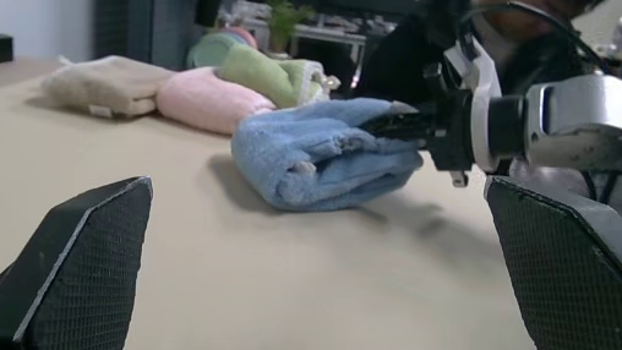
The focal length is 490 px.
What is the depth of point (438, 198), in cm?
43.4
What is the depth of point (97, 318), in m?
0.074
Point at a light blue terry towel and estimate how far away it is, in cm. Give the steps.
Location: (307, 158)
Endpoints: (242, 173), (402, 141)
Span in the image = √((402 - 242)² + (173 - 141)²) = 163 px
True span ≈ 13.3 cm
Distance = focal length · true span / span in the image = 490 · 13.3 / 163 = 40.0 cm
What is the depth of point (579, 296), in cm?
7.1
